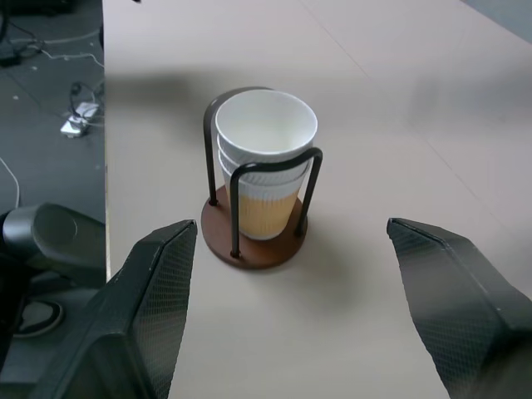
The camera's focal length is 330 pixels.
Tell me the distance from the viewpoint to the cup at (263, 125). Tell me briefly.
Looks like 23.2 centimeters.

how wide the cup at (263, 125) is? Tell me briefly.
Looks like 6.8 centimeters.

